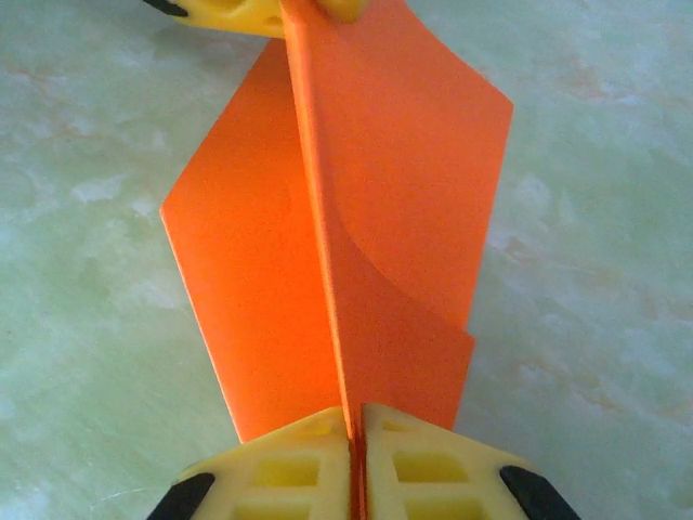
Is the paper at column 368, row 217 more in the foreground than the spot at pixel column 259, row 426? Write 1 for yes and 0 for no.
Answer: 0
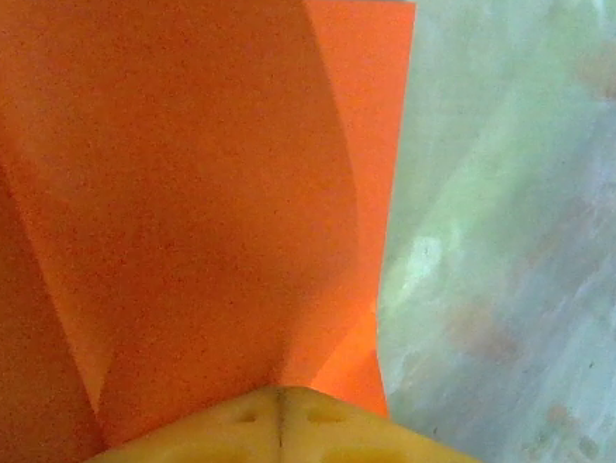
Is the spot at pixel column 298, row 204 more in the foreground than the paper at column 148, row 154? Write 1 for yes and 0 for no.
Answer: 0
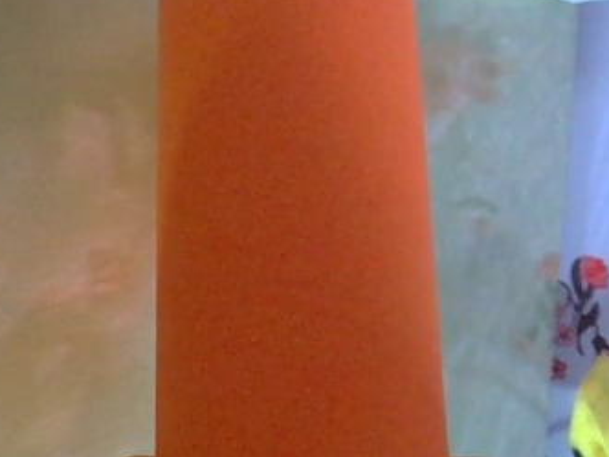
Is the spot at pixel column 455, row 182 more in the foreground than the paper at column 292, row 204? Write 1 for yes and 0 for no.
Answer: 0
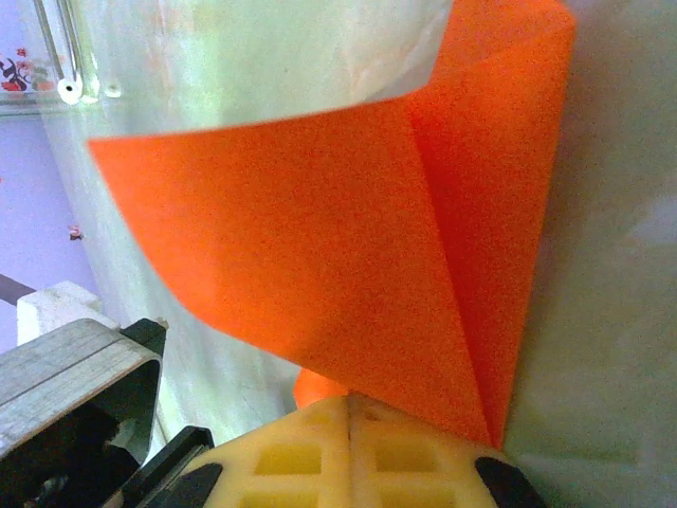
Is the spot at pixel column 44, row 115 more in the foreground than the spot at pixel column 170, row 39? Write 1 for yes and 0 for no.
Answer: 0
